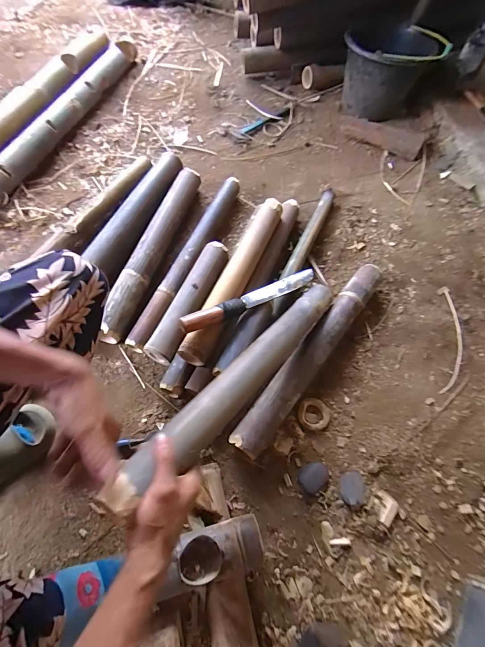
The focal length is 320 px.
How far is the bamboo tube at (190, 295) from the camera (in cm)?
75.2
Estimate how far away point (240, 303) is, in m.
0.68
